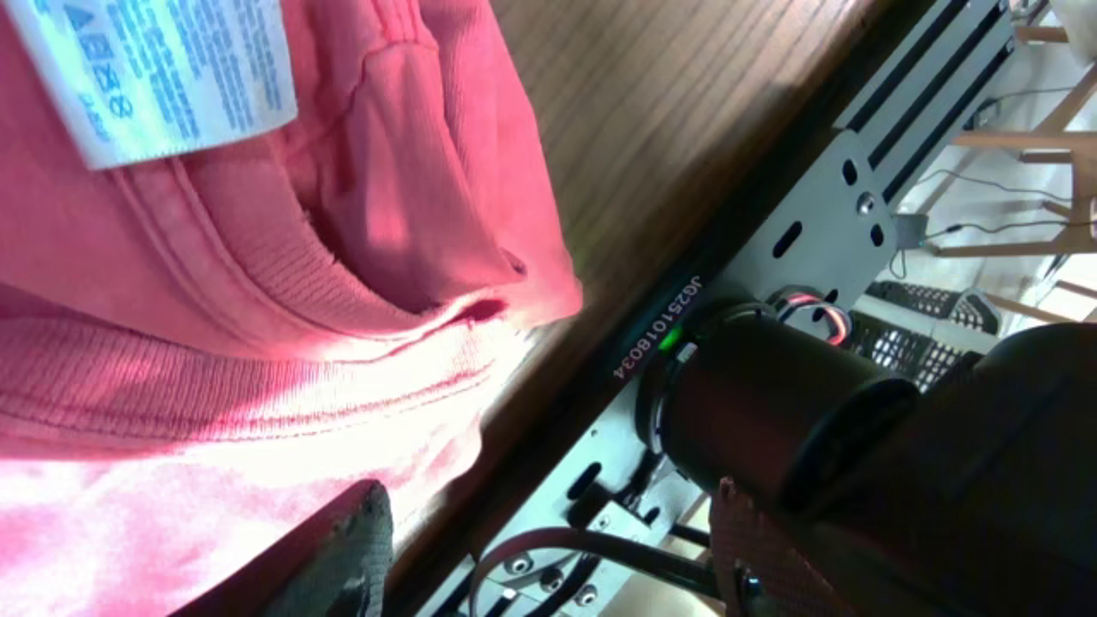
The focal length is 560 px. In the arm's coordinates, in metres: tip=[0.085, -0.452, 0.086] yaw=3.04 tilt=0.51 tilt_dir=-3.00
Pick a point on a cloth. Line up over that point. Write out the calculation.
Cloth: pixel (271, 290)
Going straight down, the gripper lands at: (454, 390)
Gap right in the picture ≈ -0.035 m
Gap up in the picture ≈ 0.033 m
Picture right, in the arm's axes = (cos(yaw), sin(yaw)) = (cos(3.04), sin(3.04)) = (-0.995, 0.101)
Picture up, in the arm's axes = (-sin(yaw), cos(yaw)) = (-0.101, -0.995)
Move = gap right × picture right + gap up × picture up = -0.035 × (-0.995, 0.101) + 0.033 × (-0.101, -0.995) = (0.031, -0.036) m
New position = tip + move = (0.085, -0.452) + (0.031, -0.036) = (0.116, -0.488) m
Distance to move = √(0.031² + (-0.036)²) = 0.048 m
Already lined up (within 0.02 m)? 0.048 ≥ 0.02, so no
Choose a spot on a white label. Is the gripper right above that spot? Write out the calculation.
White label: pixel (161, 69)
Going straight down, the gripper lands at: (454, 390)
Gap right in the picture ≈ -0.046 m
Gap up in the picture ≈ 0.070 m
Picture right, in the arm's axes = (cos(yaw), sin(yaw)) = (cos(3.04), sin(3.04)) = (-0.995, 0.101)
Picture up, in the arm's axes = (-sin(yaw), cos(yaw)) = (-0.101, -0.995)
Move = gap right × picture right + gap up × picture up = -0.046 × (-0.995, 0.101) + 0.070 × (-0.101, -0.995) = (0.039, -0.074) m
New position = tip + move = (0.085, -0.452) + (0.039, -0.074) = (0.124, -0.526) m
Distance to move = √(0.039² + (-0.074)²) = 0.084 m
Lined up (within 0.02 m)? 0.084 ≥ 0.02, so no
